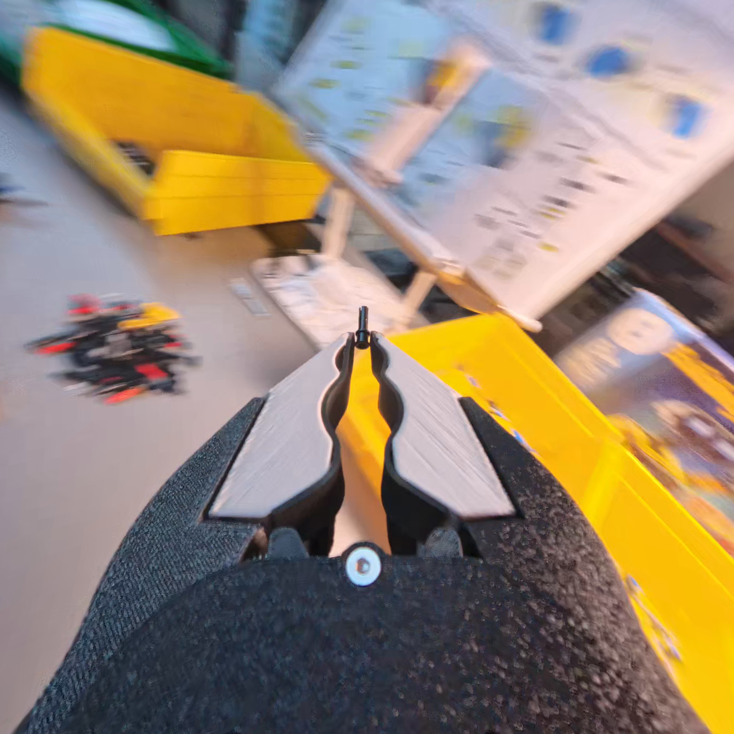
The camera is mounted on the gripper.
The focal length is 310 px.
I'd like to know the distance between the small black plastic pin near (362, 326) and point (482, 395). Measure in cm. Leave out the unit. 37.1
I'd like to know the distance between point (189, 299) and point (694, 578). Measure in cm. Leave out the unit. 62.0
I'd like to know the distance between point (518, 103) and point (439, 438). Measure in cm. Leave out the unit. 30.5
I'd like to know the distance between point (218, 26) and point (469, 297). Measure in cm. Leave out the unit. 549.5
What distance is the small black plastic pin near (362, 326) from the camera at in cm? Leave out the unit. 15.1
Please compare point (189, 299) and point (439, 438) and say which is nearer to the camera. point (439, 438)
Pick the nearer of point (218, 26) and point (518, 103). point (518, 103)
